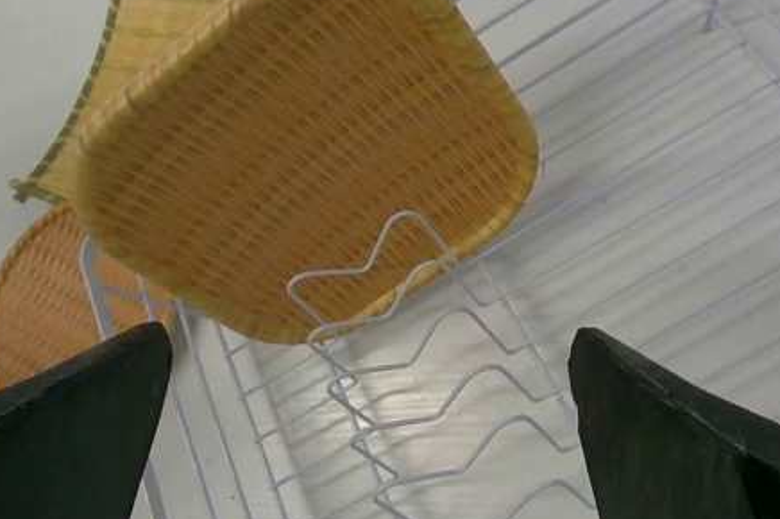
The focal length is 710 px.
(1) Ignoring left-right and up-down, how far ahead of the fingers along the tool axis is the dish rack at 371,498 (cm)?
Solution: approx. 7.0cm
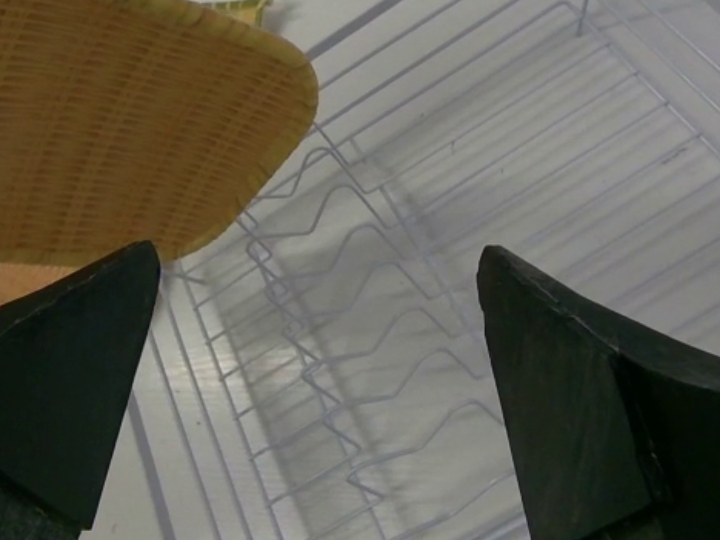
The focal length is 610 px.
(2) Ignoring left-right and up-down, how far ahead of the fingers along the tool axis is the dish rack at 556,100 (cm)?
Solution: approx. 25.1cm
